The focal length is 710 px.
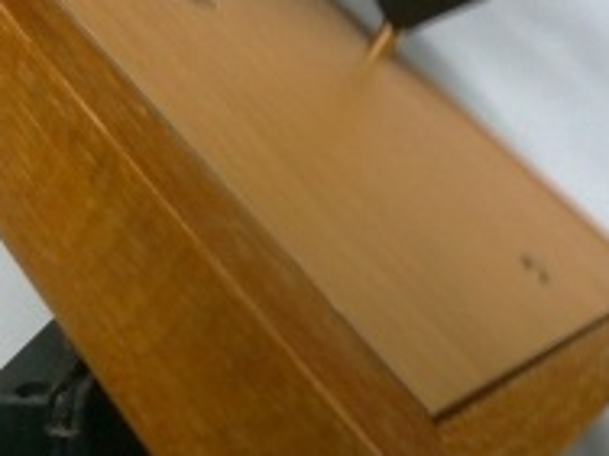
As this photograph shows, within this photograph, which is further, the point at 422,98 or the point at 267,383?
the point at 422,98

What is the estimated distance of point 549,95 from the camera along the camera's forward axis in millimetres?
209

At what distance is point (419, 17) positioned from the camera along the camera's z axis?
0.483ft

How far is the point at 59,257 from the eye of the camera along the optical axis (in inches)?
2.73

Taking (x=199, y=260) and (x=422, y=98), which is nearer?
(x=199, y=260)

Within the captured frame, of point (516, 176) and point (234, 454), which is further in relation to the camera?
point (516, 176)

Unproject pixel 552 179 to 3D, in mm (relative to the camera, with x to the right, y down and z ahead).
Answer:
(66, -13, 185)

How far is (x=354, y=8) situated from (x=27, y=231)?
168 millimetres

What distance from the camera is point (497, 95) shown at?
0.205 meters

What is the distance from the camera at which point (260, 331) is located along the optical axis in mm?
57

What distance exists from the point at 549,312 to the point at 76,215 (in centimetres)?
7.4

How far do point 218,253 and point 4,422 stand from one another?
0.026 meters

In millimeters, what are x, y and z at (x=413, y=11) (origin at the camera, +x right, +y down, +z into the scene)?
(22, -44, 146)

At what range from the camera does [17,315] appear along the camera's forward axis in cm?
13.6

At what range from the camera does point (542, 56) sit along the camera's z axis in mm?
221

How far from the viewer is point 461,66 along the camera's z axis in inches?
8.26

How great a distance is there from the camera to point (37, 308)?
0.138 metres

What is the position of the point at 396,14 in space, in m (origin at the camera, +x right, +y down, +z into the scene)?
(0.019, -0.044, 0.147)

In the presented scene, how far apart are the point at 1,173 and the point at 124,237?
0.060ft

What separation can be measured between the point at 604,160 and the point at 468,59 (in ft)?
0.165
